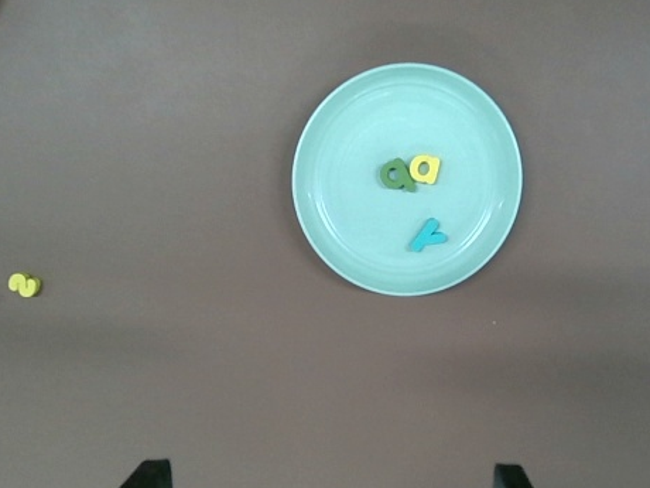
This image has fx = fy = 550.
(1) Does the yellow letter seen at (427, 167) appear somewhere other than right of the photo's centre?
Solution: no
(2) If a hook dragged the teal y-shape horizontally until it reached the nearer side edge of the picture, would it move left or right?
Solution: right
